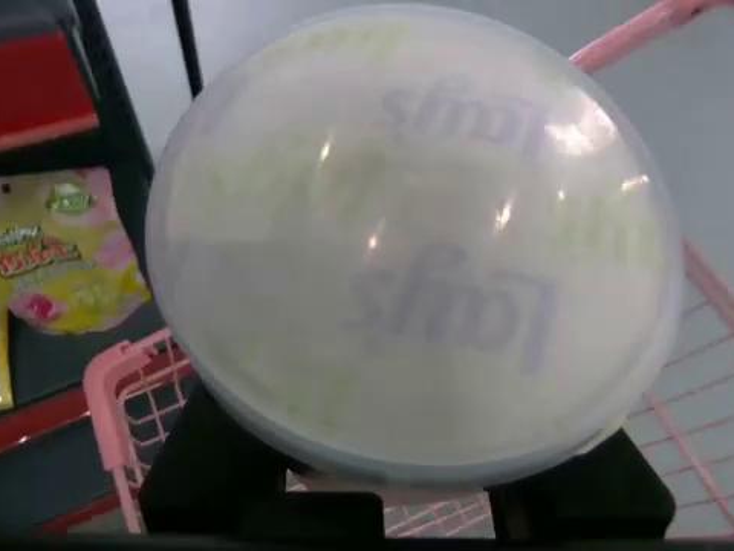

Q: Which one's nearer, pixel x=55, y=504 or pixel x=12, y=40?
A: pixel x=12, y=40
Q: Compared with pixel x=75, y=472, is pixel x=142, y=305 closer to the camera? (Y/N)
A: Y
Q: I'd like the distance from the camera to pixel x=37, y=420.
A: approximately 51.3 cm
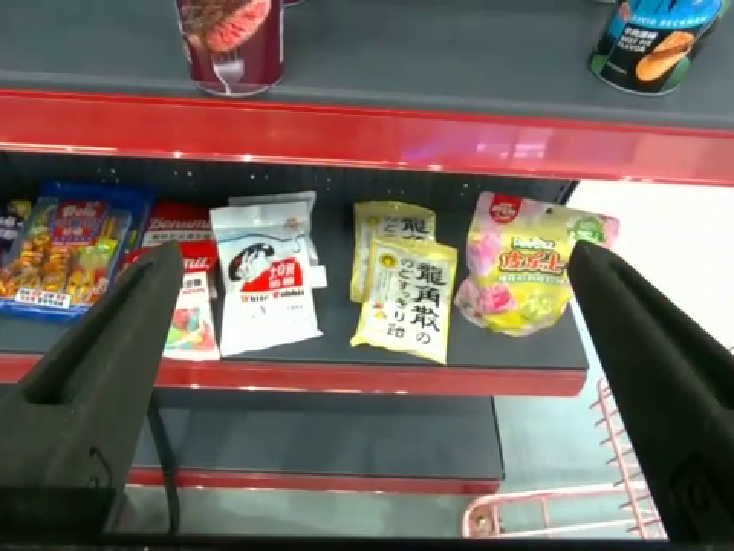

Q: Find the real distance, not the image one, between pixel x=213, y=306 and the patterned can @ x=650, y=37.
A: approximately 57.1 cm
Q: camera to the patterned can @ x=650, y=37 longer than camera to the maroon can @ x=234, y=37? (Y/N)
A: Y
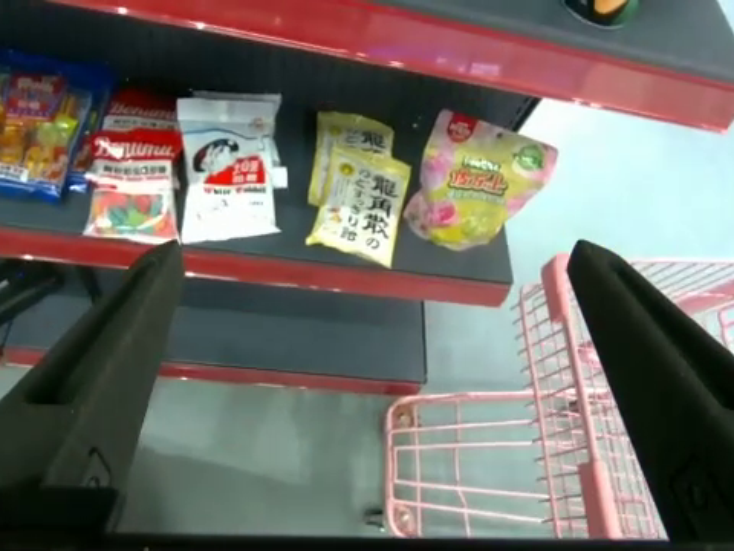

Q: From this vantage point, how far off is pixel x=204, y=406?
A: approximately 106.4 cm
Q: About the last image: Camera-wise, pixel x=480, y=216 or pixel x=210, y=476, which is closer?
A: pixel x=480, y=216
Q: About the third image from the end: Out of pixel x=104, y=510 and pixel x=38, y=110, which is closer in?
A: pixel x=38, y=110
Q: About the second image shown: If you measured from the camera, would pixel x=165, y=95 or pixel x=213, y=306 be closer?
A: pixel x=165, y=95
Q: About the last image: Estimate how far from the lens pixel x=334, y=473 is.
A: approximately 109.0 cm
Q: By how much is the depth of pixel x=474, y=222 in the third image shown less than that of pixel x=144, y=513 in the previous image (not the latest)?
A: 19.9 cm
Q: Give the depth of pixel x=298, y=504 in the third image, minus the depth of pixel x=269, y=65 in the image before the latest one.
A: 73.2 cm
